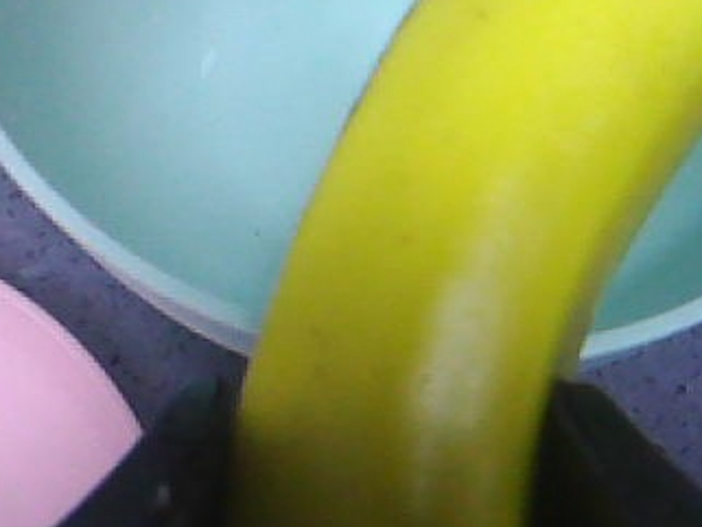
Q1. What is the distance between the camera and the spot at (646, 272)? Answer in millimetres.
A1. 210

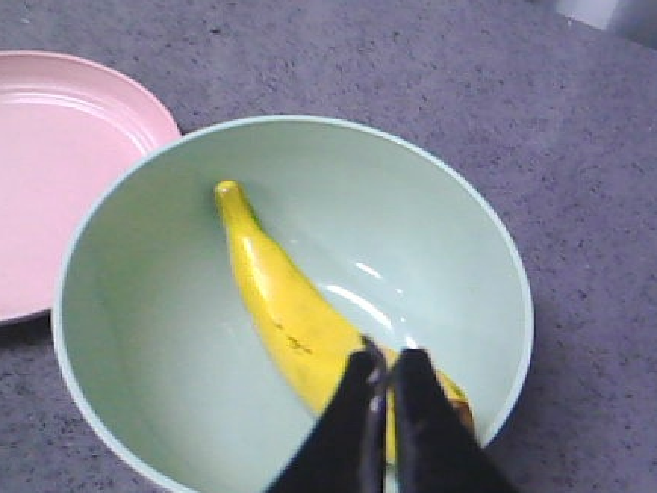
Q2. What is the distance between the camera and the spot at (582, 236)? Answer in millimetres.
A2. 468

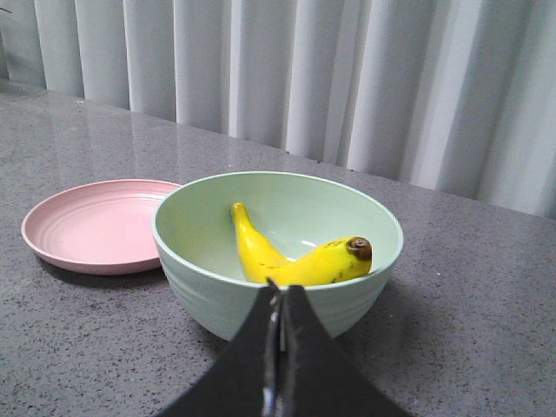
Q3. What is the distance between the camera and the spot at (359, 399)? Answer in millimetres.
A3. 66

